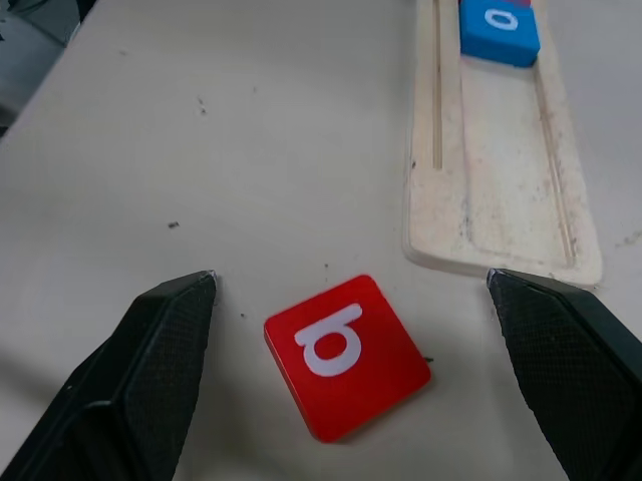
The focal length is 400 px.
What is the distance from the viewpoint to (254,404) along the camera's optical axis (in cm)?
9.1

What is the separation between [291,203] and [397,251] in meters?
0.03

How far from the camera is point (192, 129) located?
0.421 feet

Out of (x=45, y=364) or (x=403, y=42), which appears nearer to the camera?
(x=45, y=364)

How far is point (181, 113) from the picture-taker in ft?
0.43

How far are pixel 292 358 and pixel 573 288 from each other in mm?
63

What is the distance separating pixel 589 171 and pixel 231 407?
0.460 ft

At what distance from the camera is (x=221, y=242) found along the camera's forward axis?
110 mm

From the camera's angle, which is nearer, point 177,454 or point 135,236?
point 177,454

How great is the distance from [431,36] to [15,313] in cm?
17.3

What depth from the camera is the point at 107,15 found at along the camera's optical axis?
152 mm

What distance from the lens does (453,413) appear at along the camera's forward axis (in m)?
0.09

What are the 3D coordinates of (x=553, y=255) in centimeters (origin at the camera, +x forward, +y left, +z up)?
(11.8, -7.1, -0.4)

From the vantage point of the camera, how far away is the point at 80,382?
5.8 centimetres

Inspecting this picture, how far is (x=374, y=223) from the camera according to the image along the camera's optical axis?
118mm

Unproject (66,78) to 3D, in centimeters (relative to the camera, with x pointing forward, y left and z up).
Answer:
(13.4, 8.6, 5.6)

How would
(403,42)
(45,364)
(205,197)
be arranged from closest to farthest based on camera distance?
1. (45,364)
2. (205,197)
3. (403,42)

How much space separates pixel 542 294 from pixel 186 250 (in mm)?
87

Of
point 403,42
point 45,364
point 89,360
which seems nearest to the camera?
point 89,360

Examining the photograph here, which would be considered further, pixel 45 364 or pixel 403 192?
pixel 403 192

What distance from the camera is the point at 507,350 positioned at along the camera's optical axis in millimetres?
102

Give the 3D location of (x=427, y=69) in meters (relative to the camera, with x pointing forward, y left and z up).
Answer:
(0.152, -0.043, 0.066)

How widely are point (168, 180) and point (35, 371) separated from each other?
0.194ft
